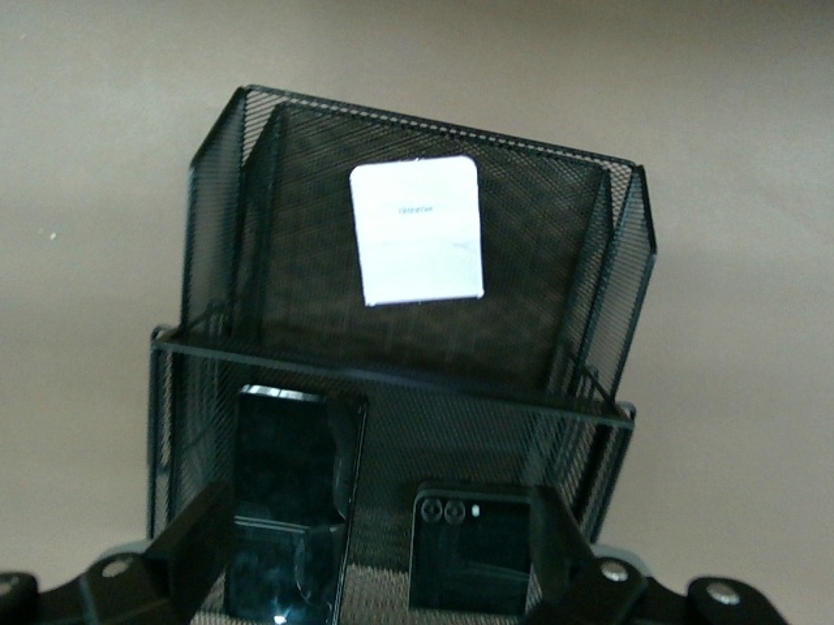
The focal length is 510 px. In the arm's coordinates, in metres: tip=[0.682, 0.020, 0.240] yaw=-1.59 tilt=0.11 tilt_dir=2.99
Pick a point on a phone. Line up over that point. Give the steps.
Phone: at (471, 530)
Where the gripper would land: (407, 322)
Offset right in the picture ≈ 0.038 m
Offset up in the picture ≈ -0.090 m
Picture right, in the arm's axes = (cos(yaw), sin(yaw)) = (cos(-1.59), sin(-1.59)) = (-0.019, -1.000)
Picture up, in the arm's axes = (-sin(yaw), cos(yaw)) = (1.000, -0.019)
Move = offset right × picture right + offset up × picture up = 0.038 × (-0.019, -1.000) + (-0.090) × (1.000, -0.019) = (-0.091, -0.036) m
New position = tip + move = (0.682, 0.020) + (-0.091, -0.036) = (0.591, -0.016) m
Distance to move = √((-0.091)² + (-0.036)²) = 0.098 m
Lined up already (within 0.02 m)? 0.098 ≥ 0.02, so no
